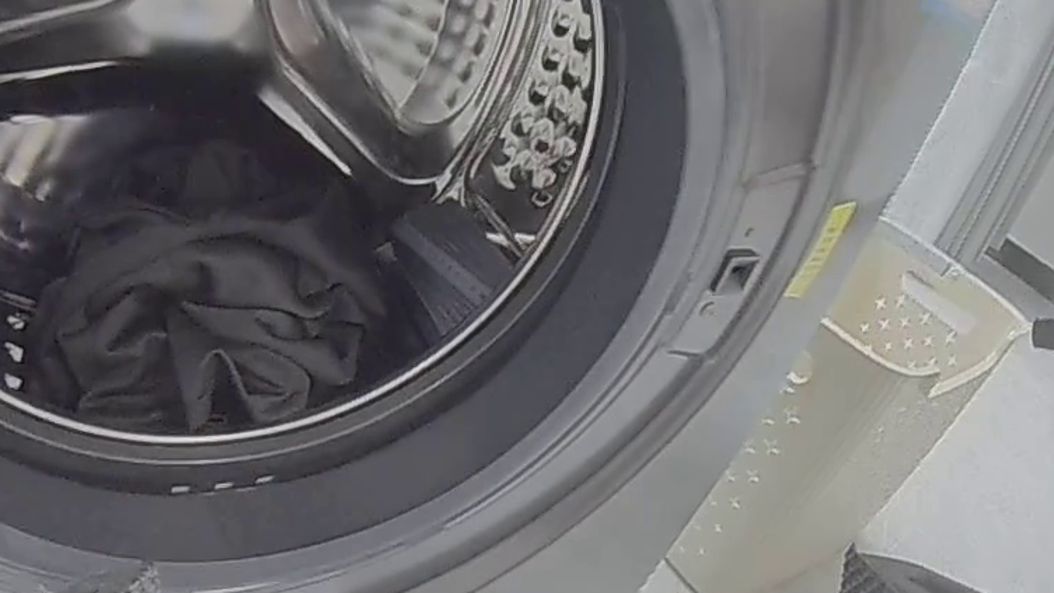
How wide is the dark cloth at (220,296) from the gripper's point of view? Answer in a sentence.
In reality, the dark cloth at (220,296) is 18 cm wide.
How far into the scene is the dark cloth at (220,296), counting from the camera? Answer in a sentence.
In camera coordinates, the dark cloth at (220,296) has a depth of 35 cm.
